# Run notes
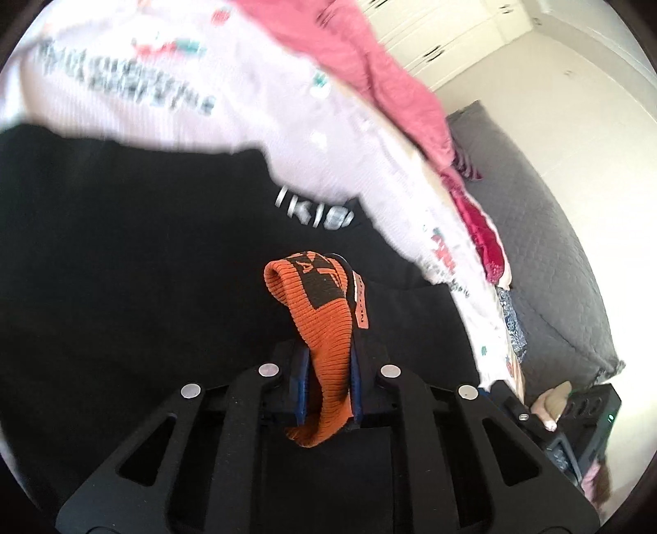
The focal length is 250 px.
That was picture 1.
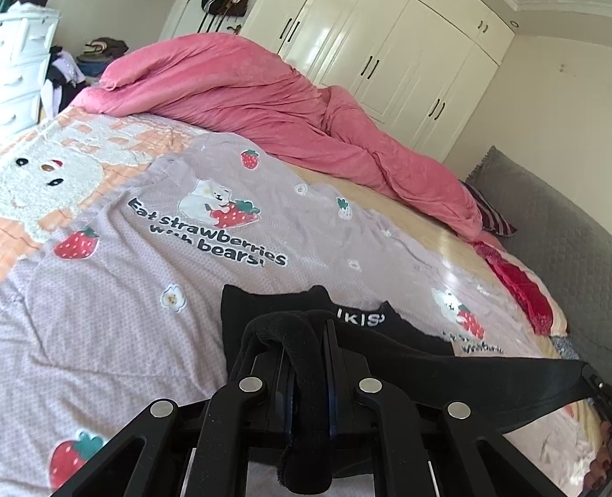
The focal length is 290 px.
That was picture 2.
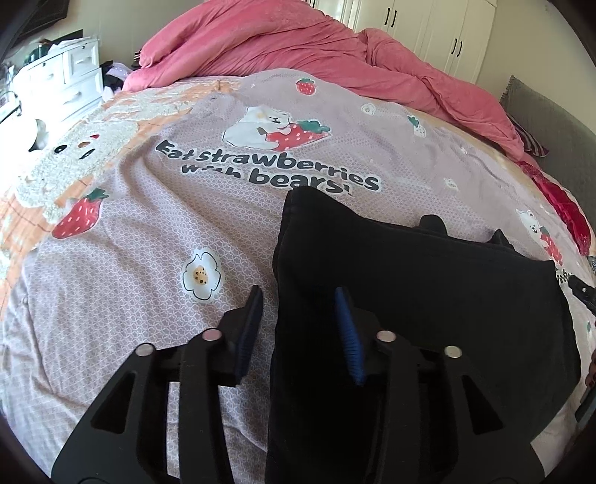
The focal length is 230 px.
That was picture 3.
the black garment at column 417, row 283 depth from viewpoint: 5.6 inches.
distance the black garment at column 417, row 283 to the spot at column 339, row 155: 7.1 inches.
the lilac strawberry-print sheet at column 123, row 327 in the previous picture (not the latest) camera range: 9.4 inches.
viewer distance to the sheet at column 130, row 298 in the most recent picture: 4.6 inches.
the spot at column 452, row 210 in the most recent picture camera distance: 9.5 inches.
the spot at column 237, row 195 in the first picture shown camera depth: 6.6 inches.
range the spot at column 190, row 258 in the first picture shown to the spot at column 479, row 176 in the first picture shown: 69.5 inches.
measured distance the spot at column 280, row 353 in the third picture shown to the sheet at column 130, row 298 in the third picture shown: 4.1 inches.
